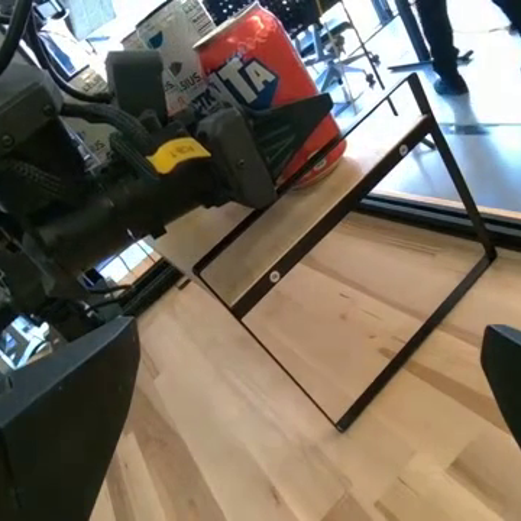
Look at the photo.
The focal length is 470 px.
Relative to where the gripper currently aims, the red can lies 3 cm left and 7 cm up.
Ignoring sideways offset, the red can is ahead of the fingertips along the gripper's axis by 23 cm.
